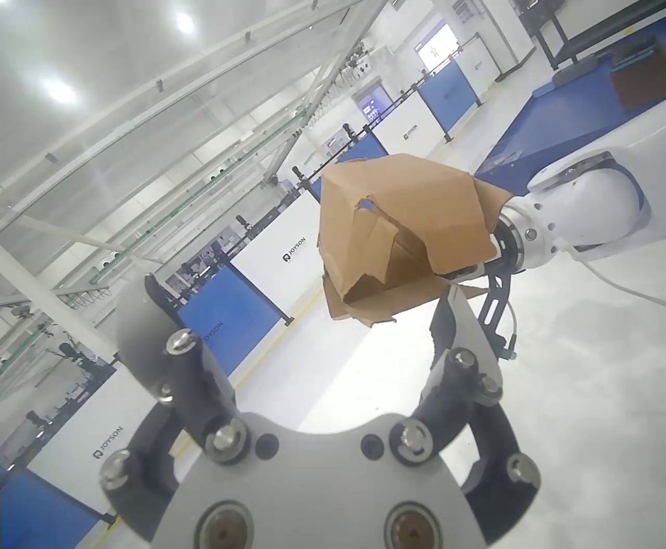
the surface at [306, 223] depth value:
3.5 m
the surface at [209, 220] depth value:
5.4 m
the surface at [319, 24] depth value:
4.8 m
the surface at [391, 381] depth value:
0.5 m
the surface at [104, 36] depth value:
2.6 m
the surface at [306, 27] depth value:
4.3 m
